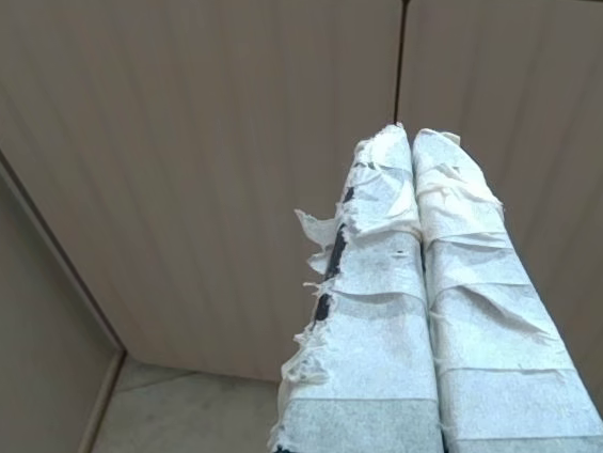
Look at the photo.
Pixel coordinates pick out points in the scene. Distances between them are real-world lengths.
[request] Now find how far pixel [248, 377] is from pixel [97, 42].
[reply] Approx. 31.9 in
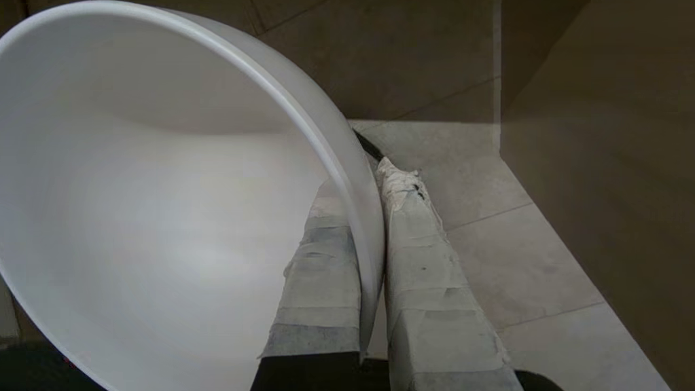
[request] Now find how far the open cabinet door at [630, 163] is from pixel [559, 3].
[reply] Approx. 11.5 in
